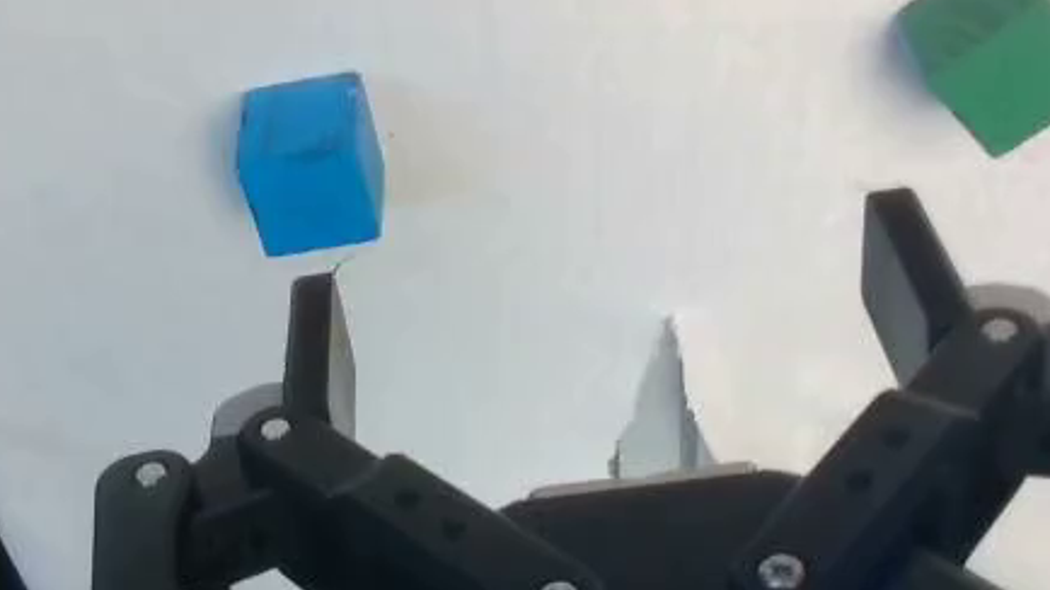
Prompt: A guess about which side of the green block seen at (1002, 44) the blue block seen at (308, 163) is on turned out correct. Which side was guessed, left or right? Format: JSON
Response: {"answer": "left"}

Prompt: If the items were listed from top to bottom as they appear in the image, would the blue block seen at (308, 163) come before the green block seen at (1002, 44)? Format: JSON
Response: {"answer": "no"}

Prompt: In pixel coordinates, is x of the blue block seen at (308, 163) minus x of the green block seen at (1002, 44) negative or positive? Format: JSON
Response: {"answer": "negative"}

